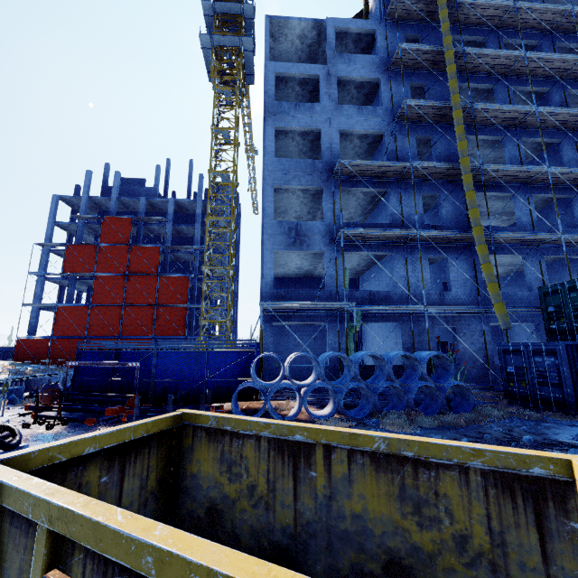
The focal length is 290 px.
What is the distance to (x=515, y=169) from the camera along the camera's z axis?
53.1 ft

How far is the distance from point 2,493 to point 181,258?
145ft

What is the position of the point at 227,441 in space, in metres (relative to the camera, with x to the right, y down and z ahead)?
(-0.65, 1.59, 3.02)

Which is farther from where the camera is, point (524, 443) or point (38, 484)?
point (524, 443)

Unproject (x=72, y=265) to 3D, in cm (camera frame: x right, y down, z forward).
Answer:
(-2769, -306, 3700)

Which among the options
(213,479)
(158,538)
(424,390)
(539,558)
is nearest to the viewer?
(158,538)

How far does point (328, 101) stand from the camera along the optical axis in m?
18.3

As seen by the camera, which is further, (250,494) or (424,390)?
(424,390)

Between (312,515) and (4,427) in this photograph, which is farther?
(4,427)

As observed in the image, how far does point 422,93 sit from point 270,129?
11.9 m

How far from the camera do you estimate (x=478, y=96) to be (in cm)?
2091

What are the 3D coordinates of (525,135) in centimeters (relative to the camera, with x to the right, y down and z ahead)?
(1537, -1002, 1881)

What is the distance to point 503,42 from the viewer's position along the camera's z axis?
798 inches

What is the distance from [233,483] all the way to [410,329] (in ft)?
48.2

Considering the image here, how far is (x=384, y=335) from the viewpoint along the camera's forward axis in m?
18.9

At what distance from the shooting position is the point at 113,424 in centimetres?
933

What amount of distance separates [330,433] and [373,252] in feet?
49.1

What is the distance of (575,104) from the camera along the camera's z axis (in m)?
21.6

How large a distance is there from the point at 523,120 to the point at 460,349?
1503 cm

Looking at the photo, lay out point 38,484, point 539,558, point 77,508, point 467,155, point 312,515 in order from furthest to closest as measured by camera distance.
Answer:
1. point 467,155
2. point 312,515
3. point 539,558
4. point 38,484
5. point 77,508

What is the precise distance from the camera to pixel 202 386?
447 inches

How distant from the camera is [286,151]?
20.7m

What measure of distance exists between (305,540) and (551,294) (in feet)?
52.8
